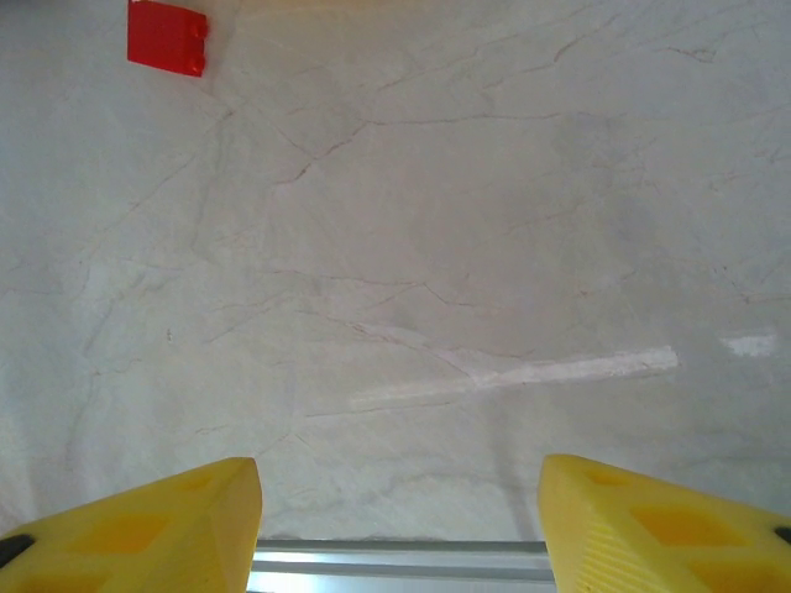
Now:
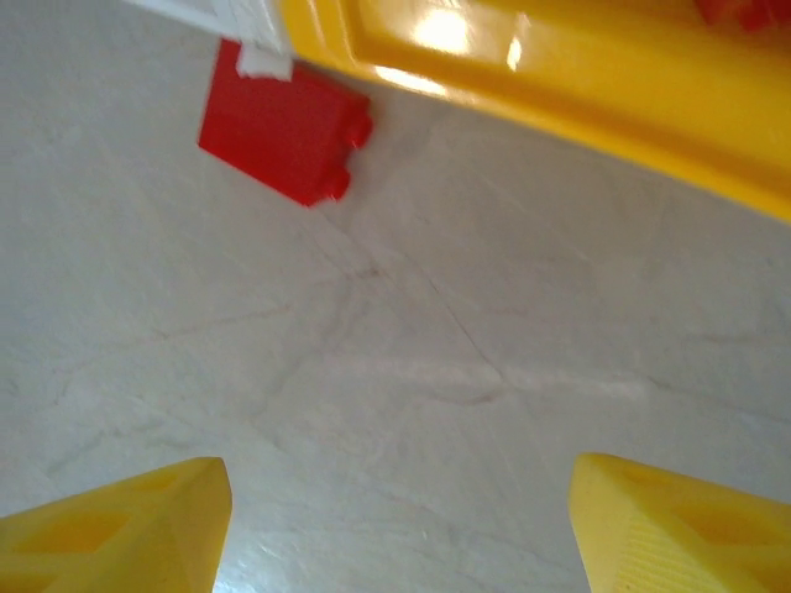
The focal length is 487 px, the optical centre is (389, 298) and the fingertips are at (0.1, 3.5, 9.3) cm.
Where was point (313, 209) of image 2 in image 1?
[194, 86]
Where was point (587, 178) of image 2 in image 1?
[307, 19]
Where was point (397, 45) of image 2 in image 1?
out of view
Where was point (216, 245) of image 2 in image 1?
[154, 130]
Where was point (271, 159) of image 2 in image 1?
[160, 54]
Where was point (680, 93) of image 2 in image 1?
out of view
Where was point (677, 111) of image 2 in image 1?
out of view
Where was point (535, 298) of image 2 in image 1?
[306, 96]
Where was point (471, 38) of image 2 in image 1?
out of view
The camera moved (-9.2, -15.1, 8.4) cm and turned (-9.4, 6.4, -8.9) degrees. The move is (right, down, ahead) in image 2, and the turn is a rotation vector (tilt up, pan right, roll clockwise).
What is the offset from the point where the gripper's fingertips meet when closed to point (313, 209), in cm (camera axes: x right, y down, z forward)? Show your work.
Match in image 1: (194, 86)
Lens distortion: small
Without the rotation = (194, 86) rotated by (9.4, -6.4, 8.9) degrees = (152, -70)
Parallax in y = -70 - 209 = -279 px
Pixels from centre = -70 - 298 = -368 px
Depth = (focal length * move down - pixels from centre * move ahead) / parallax = (487 * (-15.1) - (-368) * 8.4) / (-279) = (-7353.7 - (-3091.2)) / (-279) = -4262.5 / (-279) = 15.3 cm
Right of the camera = (x - centre x) * depth / focal length = (313 - 389) * 15.3 / 487 = -2.4 cm
Down from the camera = (y - centre y) * depth / focal length = (209 - 298) * 15.3 / 487 = -2.8 cm
From the fingertips = (right, down, depth) - fingertips = (-2.4, -2.8, 15.3) - (0.1, 3.5, 9.3) = (-2.5, -6.3, 6.0) cm
Would the fingertips close on that exact spot? no
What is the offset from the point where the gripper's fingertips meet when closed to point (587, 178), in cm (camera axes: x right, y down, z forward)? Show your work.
Match in image 1: (307, 19)
Lens distortion: small
Without the rotation = (307, 19) rotated by (9.4, -6.4, 8.9) degrees = (294, -123)
Parallax in y = -123 - 178 = -301 px
Pixels from centre = -123 - 298 = -421 px
Depth = (focal length * move down - pixels from centre * move ahead) / parallax = (487 * (-15.1) - (-421) * 8.4) / (-301) = (-7353.7 - (-3536.4)) / (-301) = -3817.3 / (-301) = 12.7 cm
Right of the camera = (x - centre x) * depth / focal length = (587 - 389) * 12.7 / 487 = 5.2 cm
Down from the camera = (y - centre y) * depth / focal length = (178 - 298) * 12.7 / 487 = -3.1 cm
From the fingertips = (right, down, depth) - fingertips = (5.2, -3.1, 12.7) - (0.1, 3.5, 9.3) = (5.1, -6.6, 3.4) cm
Would the fingertips close on that exact spot? no
